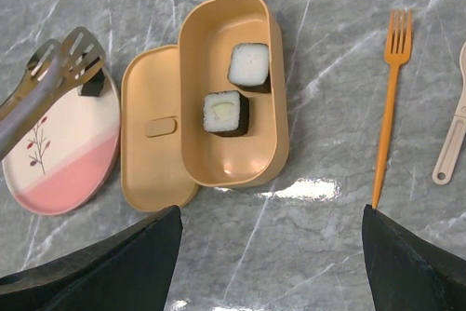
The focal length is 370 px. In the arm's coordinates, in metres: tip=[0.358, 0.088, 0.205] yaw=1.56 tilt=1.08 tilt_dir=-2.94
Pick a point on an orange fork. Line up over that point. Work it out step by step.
Orange fork: at (398, 48)
Where the gripper would land: (359, 223)
Offset right in the image ≈ 0.043 m
Offset up in the image ≈ 0.156 m
Image right, in the arm's axes = (cos(yaw), sin(yaw)) = (cos(1.56), sin(1.56)) = (0.011, 1.000)
Image up, in the arm's axes = (-sin(yaw), cos(yaw)) = (-1.000, 0.011)
Move = offset right * image right + offset up * image up = 0.043 * (0.011, 1.000) + 0.156 * (-1.000, 0.011) = (-0.156, 0.045) m
Target = tip + move = (0.358, 0.088) + (-0.156, 0.045) = (0.202, 0.133) m
Distance to move = sqrt((-0.156)^2 + 0.045^2) = 0.162 m
Lined up before moving (within 0.02 m)? 0.162 >= 0.02, so no
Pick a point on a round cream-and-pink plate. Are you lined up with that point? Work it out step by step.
Round cream-and-pink plate: at (63, 160)
Where the gripper would land: (359, 223)
Offset right in the image ≈ -0.363 m
Offset up in the image ≈ 0.081 m
Image right, in the arm's axes = (cos(yaw), sin(yaw)) = (cos(1.56), sin(1.56)) = (0.011, 1.000)
Image up, in the arm's axes = (-sin(yaw), cos(yaw)) = (-1.000, 0.011)
Move = offset right * image right + offset up * image up = -0.363 * (0.011, 1.000) + 0.081 * (-1.000, 0.011) = (-0.085, -0.362) m
Target = tip + move = (0.358, 0.088) + (-0.085, -0.362) = (0.273, -0.274) m
Distance to move = sqrt((-0.085)^2 + (-0.362)^2) = 0.372 m
Lined up (within 0.02 m)? 0.372 >= 0.02, so no
